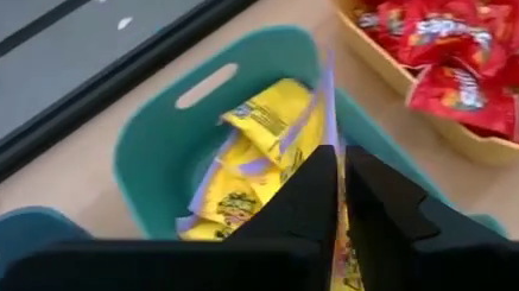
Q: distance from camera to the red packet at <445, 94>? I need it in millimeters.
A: 244
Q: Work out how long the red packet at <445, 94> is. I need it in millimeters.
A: 62
